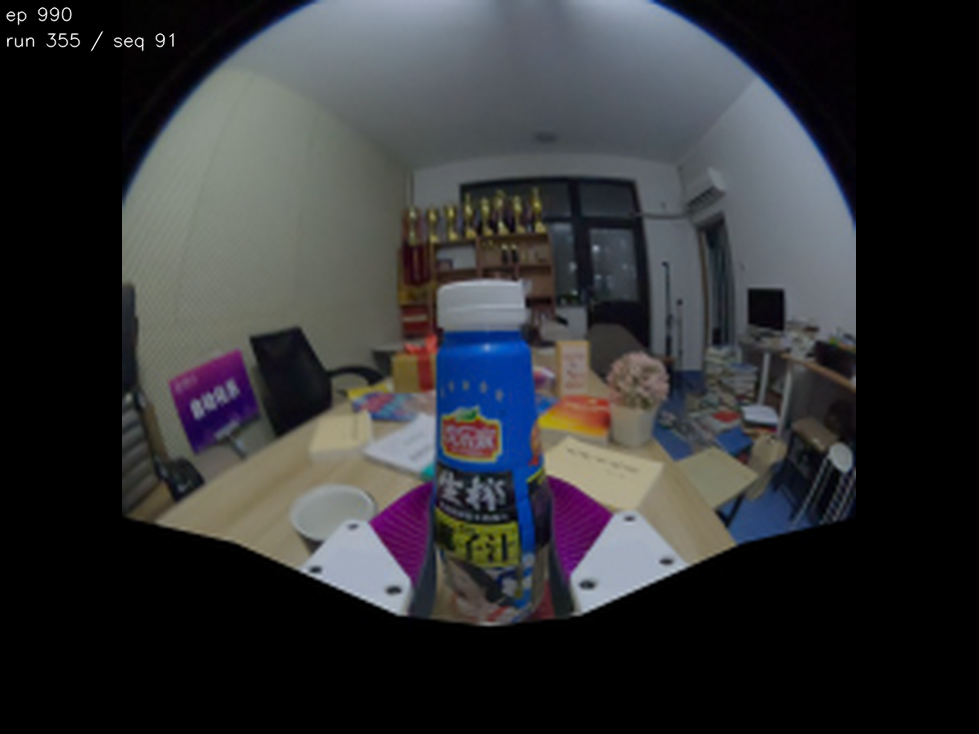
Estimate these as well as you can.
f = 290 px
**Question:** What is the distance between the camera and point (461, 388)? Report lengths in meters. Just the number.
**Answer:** 0.097

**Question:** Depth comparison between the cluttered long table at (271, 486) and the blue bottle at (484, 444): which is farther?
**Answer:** cluttered long table

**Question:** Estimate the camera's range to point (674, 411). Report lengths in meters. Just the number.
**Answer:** 2.301

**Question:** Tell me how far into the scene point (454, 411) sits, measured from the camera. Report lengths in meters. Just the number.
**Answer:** 0.098

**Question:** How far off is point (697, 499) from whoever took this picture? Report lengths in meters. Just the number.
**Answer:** 0.260

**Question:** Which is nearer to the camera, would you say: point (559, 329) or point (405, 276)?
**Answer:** point (559, 329)

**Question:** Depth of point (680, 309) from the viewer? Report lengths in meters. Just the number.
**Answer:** 2.794

